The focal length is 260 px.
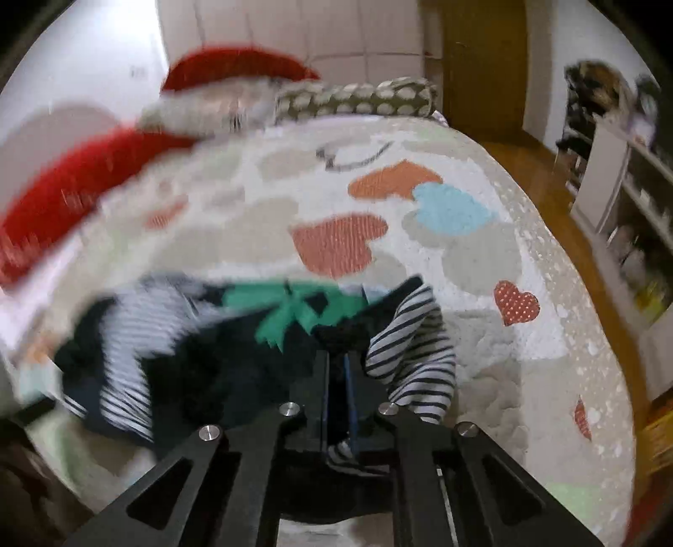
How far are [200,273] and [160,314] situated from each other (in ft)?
0.242

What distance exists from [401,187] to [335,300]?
0.192 meters

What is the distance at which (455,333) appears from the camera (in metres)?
0.162

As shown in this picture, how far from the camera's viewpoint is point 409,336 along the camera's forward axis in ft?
0.395

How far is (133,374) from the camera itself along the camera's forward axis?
0.137 m

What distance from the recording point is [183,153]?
0.565 metres

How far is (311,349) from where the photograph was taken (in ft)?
0.432

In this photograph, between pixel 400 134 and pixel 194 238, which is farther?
pixel 400 134

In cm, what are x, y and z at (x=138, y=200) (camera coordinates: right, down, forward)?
(-42.4, -19.5, 42.1)

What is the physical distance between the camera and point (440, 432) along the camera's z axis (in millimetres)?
66

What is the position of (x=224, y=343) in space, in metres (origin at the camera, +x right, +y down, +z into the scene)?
(-0.064, 0.031, 0.141)

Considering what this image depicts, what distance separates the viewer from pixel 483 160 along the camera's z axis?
33.3 cm

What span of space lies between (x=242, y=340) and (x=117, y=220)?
1.642 feet

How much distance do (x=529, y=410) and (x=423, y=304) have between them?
4.25 inches

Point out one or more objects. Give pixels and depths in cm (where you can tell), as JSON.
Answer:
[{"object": "wooden floor", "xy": [559, 235]}, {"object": "pants", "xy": [236, 353], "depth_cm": 13.7}]

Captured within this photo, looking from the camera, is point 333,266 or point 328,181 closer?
point 333,266

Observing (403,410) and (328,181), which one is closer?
(403,410)

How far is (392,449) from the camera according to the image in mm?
61
